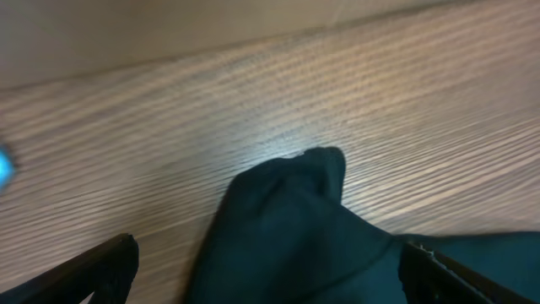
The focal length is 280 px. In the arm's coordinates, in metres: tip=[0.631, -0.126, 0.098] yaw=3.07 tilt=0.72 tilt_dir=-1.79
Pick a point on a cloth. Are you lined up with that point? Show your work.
Cloth: pixel (291, 250)
Going straight down, the gripper lands at: (251, 237)
Offset right in the image ≈ 0.028 m
Offset up in the image ≈ -0.008 m
Image right, in the arm's axes = (cos(yaw), sin(yaw)) = (cos(3.07), sin(3.07)) = (-0.997, 0.072)
Image up, in the arm's axes = (-sin(yaw), cos(yaw)) = (-0.072, -0.997)
Move = offset right × image right + offset up × image up = 0.028 × (-0.997, 0.072) + (-0.008) × (-0.072, -0.997) = (-0.027, 0.010) m
Goal = tip + move = (0.631, -0.126) + (-0.027, 0.010) = (0.604, -0.116) m
Length of the move = √((-0.027)² + 0.010²) = 0.029 m
Lined up (within 0.02 m)? 0.029 ≥ 0.02, so no
